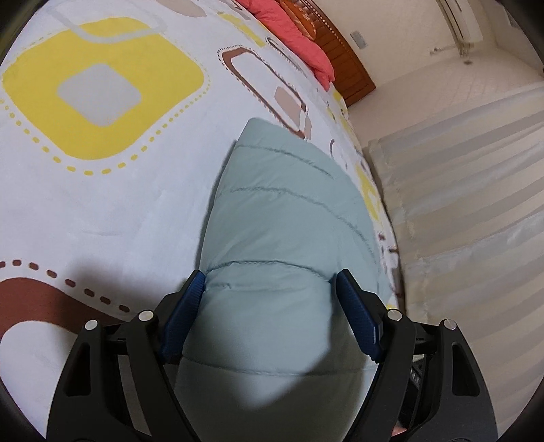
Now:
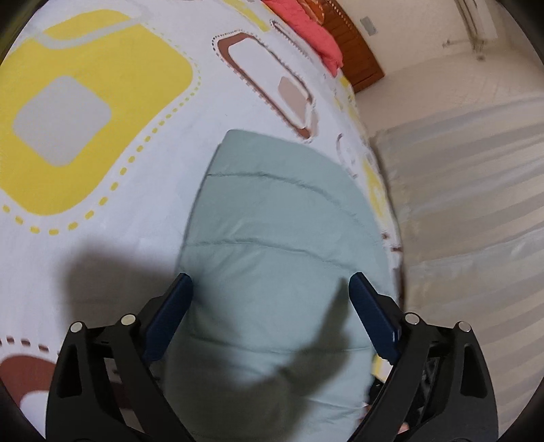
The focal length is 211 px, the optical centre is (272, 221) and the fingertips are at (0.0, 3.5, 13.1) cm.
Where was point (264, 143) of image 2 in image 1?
[277, 131]
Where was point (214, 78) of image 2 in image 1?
[220, 82]
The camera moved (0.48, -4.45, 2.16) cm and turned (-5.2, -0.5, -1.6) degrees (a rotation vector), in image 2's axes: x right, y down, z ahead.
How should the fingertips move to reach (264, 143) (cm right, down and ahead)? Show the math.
Match in image 1: (277, 131)
Lens distortion: too large to triangulate
Depth by eye: about 15.6 cm
Right of the camera: about -0.6 cm
Down from the camera: about -6.0 cm
From the fingertips = (right, down, depth) - fingertips = (-0.6, -6.0, 15.6) - (0.0, 3.5, 13.1) = (-0.6, -9.5, 2.5) cm
If I closed now, would that point be between the fingertips? no
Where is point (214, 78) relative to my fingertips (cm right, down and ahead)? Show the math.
Match in image 1: (220, 82)
Lens distortion: too large to triangulate
Depth by eye: about 19.2 cm
Right of the camera: about -6.7 cm
Down from the camera: about -16.1 cm
From the fingertips = (right, down, depth) - fingertips = (-6.7, -16.1, 19.2) - (0.0, 3.5, 13.1) = (-6.7, -19.6, 6.1) cm
If I closed now, would that point be between the fingertips? no
